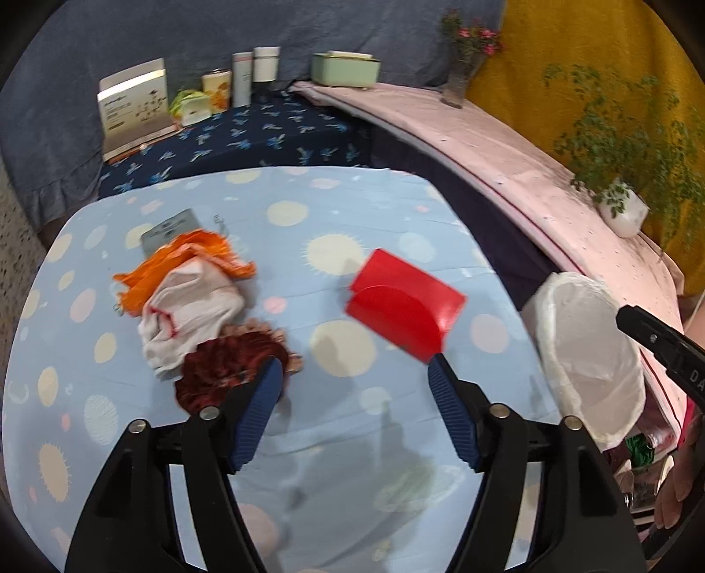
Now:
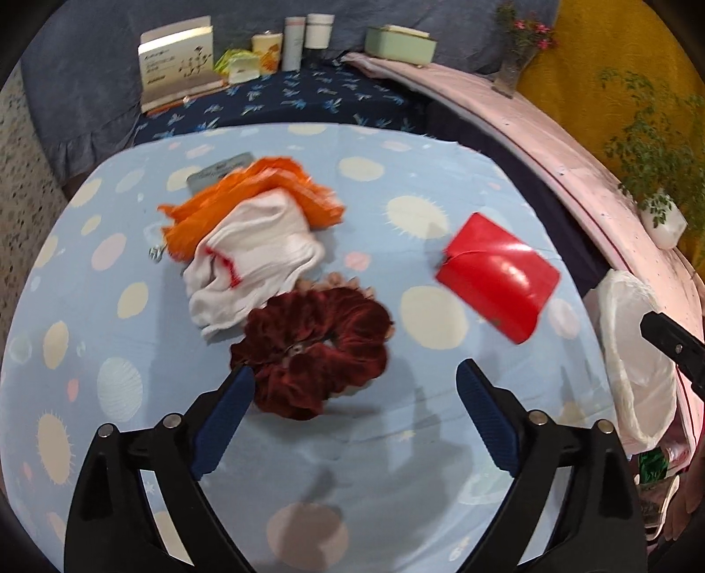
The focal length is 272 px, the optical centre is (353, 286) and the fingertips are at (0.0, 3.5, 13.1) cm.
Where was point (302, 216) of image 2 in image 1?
[221, 274]
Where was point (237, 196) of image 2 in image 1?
[166, 267]
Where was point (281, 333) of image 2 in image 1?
[207, 371]
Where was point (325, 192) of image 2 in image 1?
[232, 256]
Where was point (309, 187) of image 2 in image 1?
[217, 255]
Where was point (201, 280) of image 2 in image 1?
[150, 332]
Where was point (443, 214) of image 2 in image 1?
[361, 248]
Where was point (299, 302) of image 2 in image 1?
[216, 348]
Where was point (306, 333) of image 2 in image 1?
[225, 371]
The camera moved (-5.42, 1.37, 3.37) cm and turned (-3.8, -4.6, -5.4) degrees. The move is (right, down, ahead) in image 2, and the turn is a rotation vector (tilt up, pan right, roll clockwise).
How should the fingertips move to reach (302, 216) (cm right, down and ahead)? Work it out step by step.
Same point in image 1: (221, 274)
Lens distortion: too large to triangulate
Estimated depth: about 17.3 cm
Right of the camera: about -3.4 cm
Down from the camera: about -4.6 cm
Offset = (right, down, depth) - fingertips = (-3.4, -4.6, 17.3) - (0.0, 3.5, 13.1) = (-3.4, -8.1, 4.2) cm
If I closed now, would that point be between the fingertips? no
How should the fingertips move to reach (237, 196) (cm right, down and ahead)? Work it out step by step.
Same point in image 1: (166, 267)
Lens distortion: too large to triangulate
Estimated depth: about 13.7 cm
Right of the camera: about -6.5 cm
Down from the camera: about -5.0 cm
Offset = (right, down, depth) - fingertips = (-6.5, -5.0, 13.7) - (0.0, 3.5, 13.1) = (-6.5, -8.5, 0.6) cm
If I closed now, would that point be between the fingertips? no
